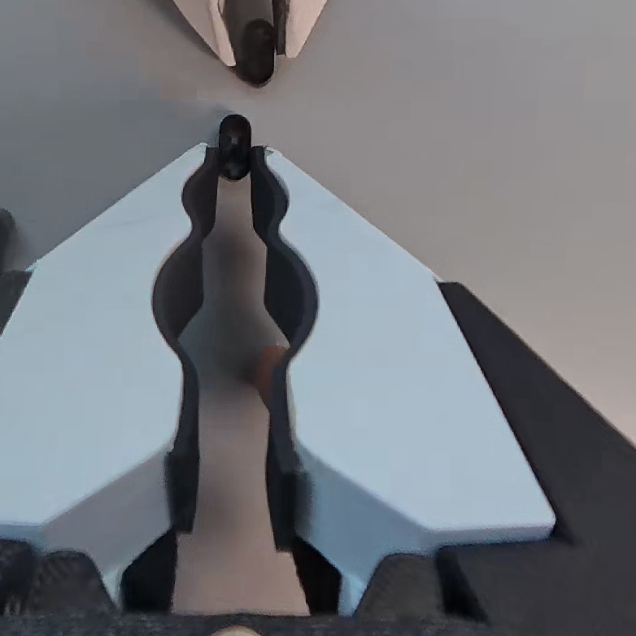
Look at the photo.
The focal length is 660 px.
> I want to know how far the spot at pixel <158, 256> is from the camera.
The depth is 9.6 centimetres.
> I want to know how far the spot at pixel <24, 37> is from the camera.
The depth is 13.7 centimetres.
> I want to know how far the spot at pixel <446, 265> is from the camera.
The depth is 16.4 centimetres.
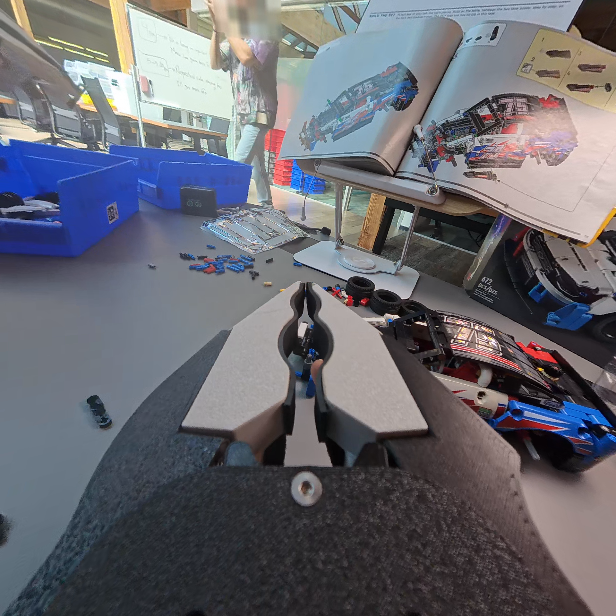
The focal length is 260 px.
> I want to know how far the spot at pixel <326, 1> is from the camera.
The depth is 334.0 centimetres.
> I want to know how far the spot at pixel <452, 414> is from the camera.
The depth is 6.8 centimetres.
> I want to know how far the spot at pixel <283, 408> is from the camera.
The depth is 7.0 centimetres.
